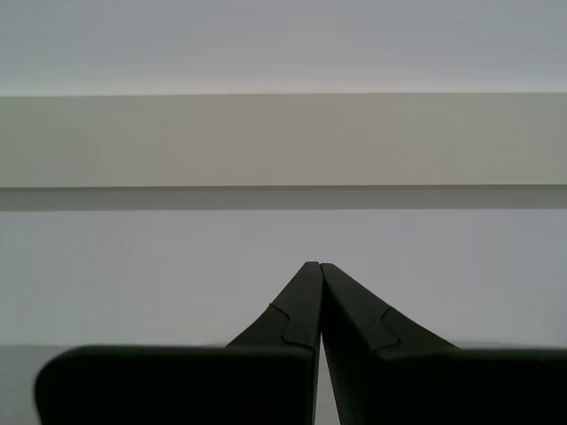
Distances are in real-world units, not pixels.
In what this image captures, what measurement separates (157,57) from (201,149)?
122mm

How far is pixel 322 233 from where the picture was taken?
501 mm

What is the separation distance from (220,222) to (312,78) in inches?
9.24

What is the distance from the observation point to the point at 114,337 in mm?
551

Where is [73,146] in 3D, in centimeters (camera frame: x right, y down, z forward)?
(-28.0, -8.8, 44.1)

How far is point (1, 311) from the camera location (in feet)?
1.77

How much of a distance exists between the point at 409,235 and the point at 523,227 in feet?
0.54

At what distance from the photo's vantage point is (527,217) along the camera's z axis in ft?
1.61

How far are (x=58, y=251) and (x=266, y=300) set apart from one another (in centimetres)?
32.4

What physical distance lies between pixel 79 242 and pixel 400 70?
509 millimetres

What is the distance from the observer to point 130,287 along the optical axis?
0.53 meters

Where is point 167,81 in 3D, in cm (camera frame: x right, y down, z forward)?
(-15.2, -16.5, 42.5)

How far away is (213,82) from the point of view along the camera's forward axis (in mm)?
425

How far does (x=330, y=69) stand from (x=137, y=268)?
39.6 cm

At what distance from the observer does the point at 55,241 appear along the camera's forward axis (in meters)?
0.51

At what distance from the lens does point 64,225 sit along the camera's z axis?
502 millimetres

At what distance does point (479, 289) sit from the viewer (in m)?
0.52

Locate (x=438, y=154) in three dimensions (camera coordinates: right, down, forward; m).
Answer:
(0.191, -0.077, 0.438)
